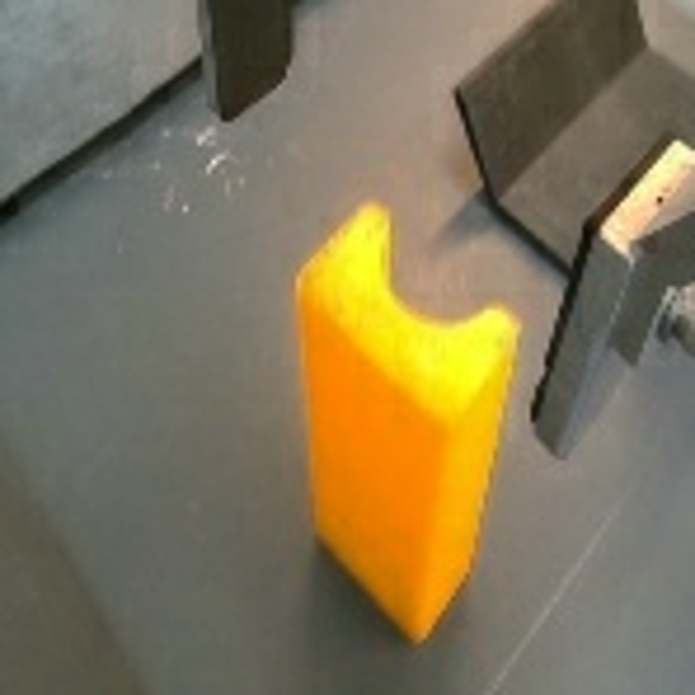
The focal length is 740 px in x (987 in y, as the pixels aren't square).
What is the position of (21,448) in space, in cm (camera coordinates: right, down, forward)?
(-12.3, 2.9, 27.5)

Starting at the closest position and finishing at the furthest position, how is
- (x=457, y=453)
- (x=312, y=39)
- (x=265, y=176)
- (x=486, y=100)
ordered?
(x=457, y=453)
(x=486, y=100)
(x=265, y=176)
(x=312, y=39)

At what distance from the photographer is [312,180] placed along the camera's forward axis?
339 millimetres

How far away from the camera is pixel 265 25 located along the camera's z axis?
0.460ft

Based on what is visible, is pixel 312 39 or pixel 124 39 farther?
pixel 312 39

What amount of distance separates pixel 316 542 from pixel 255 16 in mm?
154

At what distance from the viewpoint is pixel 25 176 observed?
0.33m

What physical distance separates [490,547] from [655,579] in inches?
2.20

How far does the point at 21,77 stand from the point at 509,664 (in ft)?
0.90

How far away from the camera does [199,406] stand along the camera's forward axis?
283mm

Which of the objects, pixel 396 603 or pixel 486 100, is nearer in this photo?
pixel 396 603

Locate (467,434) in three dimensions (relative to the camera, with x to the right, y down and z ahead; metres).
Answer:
(0.028, 0.015, 0.171)

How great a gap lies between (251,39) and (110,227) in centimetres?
20.6

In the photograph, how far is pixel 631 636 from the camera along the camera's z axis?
0.789ft

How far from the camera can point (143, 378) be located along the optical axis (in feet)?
0.95

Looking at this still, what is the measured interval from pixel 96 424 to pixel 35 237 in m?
0.09

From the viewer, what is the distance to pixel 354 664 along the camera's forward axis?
0.24m

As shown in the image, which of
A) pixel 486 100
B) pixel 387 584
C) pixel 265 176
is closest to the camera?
pixel 387 584

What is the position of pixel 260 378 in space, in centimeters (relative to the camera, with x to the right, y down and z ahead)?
(-3.4, 0.9, 28.9)

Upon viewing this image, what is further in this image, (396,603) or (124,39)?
(124,39)

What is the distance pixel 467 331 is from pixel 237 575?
12.0 cm

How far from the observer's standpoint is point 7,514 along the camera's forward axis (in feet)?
0.80

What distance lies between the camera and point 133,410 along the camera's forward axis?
28.2cm
